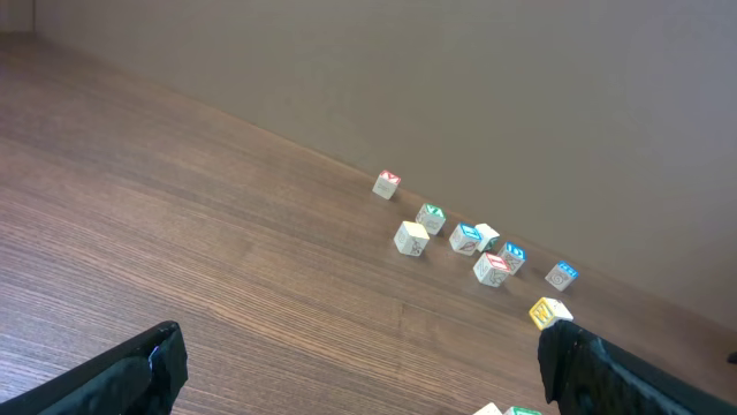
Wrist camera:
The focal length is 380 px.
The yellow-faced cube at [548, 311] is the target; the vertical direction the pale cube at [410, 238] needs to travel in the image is down.
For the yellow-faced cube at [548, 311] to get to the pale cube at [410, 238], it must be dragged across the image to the left.
